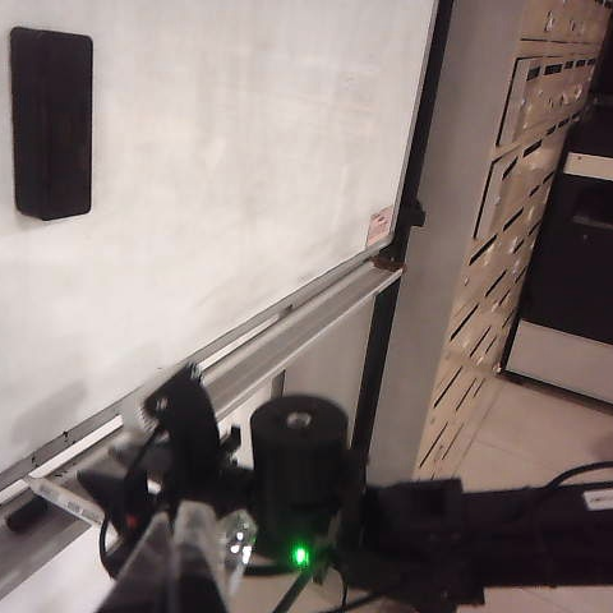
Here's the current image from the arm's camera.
how far r the fingers from the black eraser
Answer: Around 0.36 meters
Does the marker sit on the left-hand side of the gripper in this picture?
Answer: Yes
From the fingertips, how far forward (along the gripper axis) is the marker?
Answer: Around 0.29 meters
